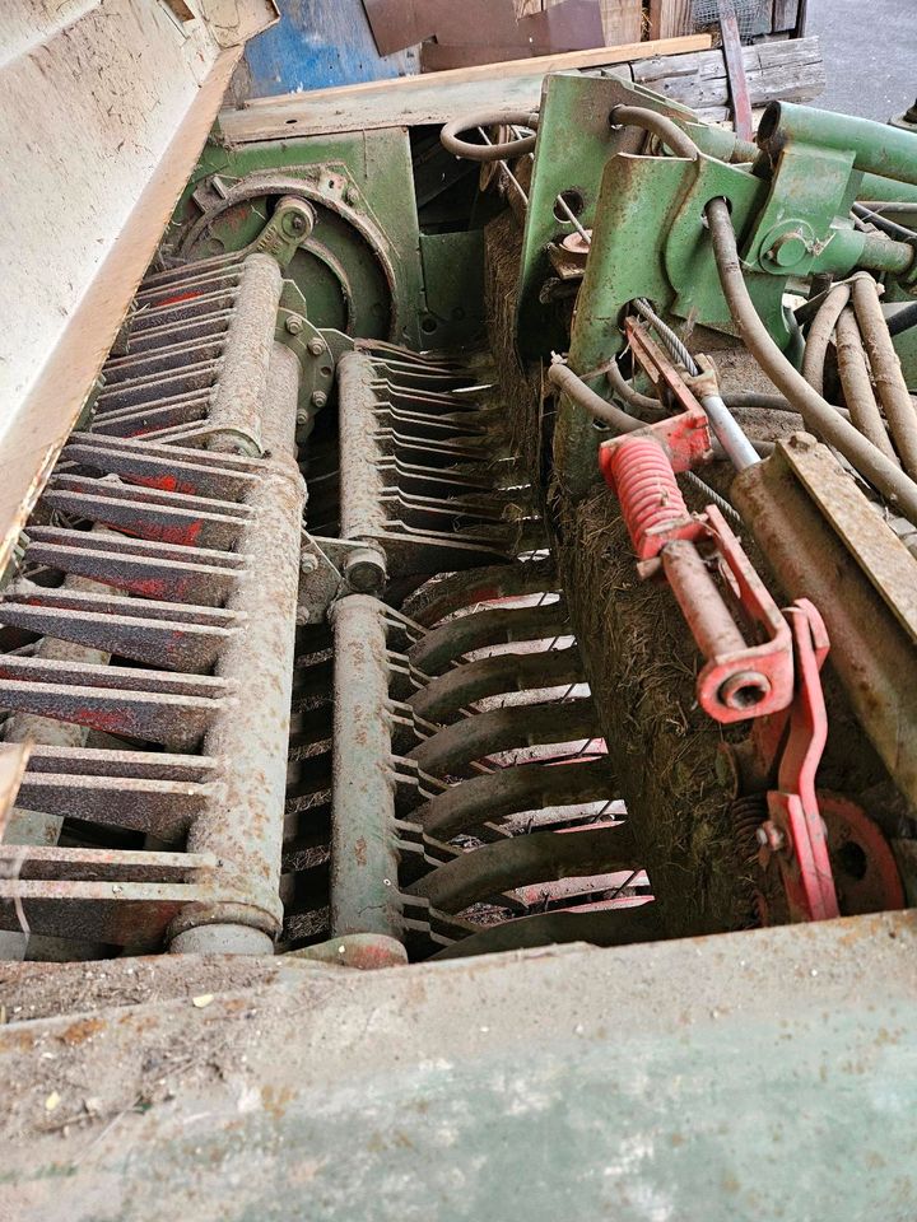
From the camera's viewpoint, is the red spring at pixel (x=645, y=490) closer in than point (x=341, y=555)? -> Yes.
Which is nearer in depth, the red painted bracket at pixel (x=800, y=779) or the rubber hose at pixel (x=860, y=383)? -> red painted bracket
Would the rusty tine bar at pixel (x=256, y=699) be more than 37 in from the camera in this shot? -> Yes.
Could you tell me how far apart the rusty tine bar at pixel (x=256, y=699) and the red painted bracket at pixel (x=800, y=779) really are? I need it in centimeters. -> 76.8
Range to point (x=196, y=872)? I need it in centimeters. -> 144.3
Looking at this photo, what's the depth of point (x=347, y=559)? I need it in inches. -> 92.2
